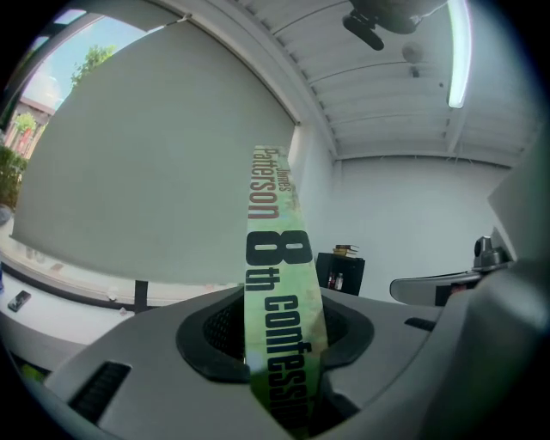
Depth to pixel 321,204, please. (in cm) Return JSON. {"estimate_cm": 166}
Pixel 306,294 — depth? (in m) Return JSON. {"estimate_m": 0.06}
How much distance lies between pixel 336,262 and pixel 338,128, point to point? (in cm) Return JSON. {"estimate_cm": 197}
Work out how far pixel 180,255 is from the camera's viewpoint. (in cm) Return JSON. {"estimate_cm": 58}
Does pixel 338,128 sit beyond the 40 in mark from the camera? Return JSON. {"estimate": true}
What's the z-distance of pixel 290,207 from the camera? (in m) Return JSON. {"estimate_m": 0.10}
